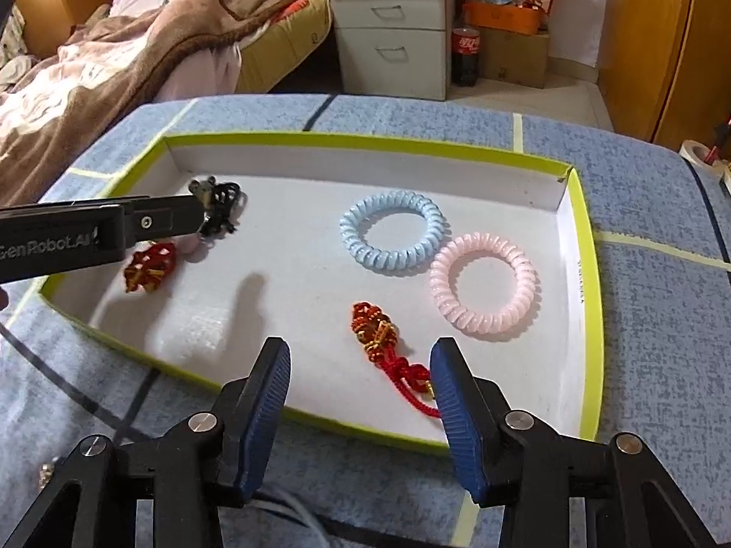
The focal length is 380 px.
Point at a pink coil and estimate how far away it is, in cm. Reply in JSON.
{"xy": [468, 322], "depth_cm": 15.7}
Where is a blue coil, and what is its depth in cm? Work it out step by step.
Position in the image: (372, 257)
Opposite edges: (344, 245), (442, 217)
Size in the image = sqrt((442 - 344)^2 + (245 - 217)^2) = 102 px
True size: about 5.2 cm
Distance from the camera = focal length * true size / size in the image = 380 * 5.2 / 102 = 19.4 cm
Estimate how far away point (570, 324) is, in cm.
15.0
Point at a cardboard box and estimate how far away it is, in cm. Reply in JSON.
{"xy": [513, 58], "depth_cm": 122.6}
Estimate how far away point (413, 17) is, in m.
1.038
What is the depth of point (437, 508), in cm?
11.6
